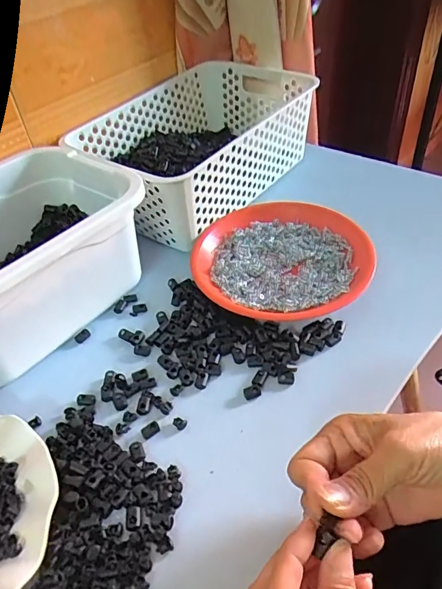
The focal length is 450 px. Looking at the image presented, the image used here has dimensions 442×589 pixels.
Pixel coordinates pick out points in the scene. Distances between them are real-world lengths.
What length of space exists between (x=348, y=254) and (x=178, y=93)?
36.6 centimetres

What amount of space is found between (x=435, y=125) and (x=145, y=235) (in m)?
1.606

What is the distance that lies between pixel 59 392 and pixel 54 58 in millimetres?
367

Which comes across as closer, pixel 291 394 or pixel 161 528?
pixel 161 528

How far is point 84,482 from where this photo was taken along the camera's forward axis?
336 mm

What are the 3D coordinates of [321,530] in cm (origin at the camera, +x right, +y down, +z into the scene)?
(5.6, 13.0, 24.8)

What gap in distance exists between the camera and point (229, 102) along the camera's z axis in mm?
703

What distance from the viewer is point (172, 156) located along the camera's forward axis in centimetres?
57.0

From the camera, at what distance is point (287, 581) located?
0.736 feet

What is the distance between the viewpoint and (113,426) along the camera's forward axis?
1.248 feet

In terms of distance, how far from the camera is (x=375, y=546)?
26.0cm

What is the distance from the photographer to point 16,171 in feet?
1.678

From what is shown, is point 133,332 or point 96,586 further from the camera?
point 133,332

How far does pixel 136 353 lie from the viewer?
440mm

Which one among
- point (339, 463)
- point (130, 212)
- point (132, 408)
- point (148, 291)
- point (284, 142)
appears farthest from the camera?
point (284, 142)

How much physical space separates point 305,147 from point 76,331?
1.379 ft

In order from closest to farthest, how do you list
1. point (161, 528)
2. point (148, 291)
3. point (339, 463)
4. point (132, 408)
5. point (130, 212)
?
point (339, 463) < point (161, 528) < point (132, 408) < point (130, 212) < point (148, 291)

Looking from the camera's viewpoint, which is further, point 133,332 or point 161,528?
point 133,332

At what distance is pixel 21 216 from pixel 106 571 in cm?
39.7

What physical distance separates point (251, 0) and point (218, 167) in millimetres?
309

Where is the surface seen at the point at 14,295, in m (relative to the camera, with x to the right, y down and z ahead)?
(-0.177, 0.001, 0.385)

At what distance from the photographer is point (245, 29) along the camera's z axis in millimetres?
686

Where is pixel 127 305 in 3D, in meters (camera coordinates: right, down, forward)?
(-0.101, 0.012, 0.487)
